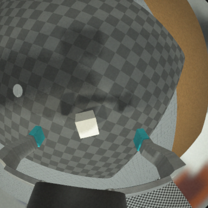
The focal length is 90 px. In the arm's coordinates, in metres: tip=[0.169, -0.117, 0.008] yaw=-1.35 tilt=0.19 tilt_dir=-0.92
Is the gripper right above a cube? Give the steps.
Cube: pixel (86, 124)
Spot straight below the gripper: (85, 125)
Gap right in the picture: about 0.002 m
Gap up in the picture: about 0.001 m
Picture right, in the arm's axes = (cos(yaw), sin(yaw)) = (cos(-1.35), sin(-1.35)) = (0.219, -0.976)
Picture up, in the arm's axes = (-sin(yaw), cos(yaw)) = (0.976, 0.219)
Move = gap right * picture right + gap up * picture up = 0.002 * (0.219, -0.976) + 0.001 * (0.976, 0.219) = (0.001, -0.002) m
Target = tip + move = (0.169, -0.117) + (0.001, -0.002) = (0.170, -0.119) m
Distance to move = sqrt(0.001^2 + (-0.002)^2) = 0.002 m
Lined up (within 0.02 m)? 0.002 < 0.02, so yes
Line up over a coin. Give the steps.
Coin: pixel (18, 90)
Spot straight below the gripper: (85, 125)
Gap right in the picture: about -0.109 m
Gap up in the picture: about 0.048 m
Picture right, in the arm's axes = (cos(yaw), sin(yaw)) = (cos(-1.35), sin(-1.35)) = (0.219, -0.976)
Picture up, in the arm's axes = (-sin(yaw), cos(yaw)) = (0.976, 0.219)
Move = gap right * picture right + gap up * picture up = -0.109 * (0.219, -0.976) + 0.048 * (0.976, 0.219) = (0.023, 0.117) m
Target = tip + move = (0.169, -0.117) + (0.023, 0.117) = (0.192, 0.000) m
Distance to move = sqrt(0.023^2 + 0.117^2) = 0.119 m
Already lined up (within 0.02 m)? 0.119 >= 0.02, so no
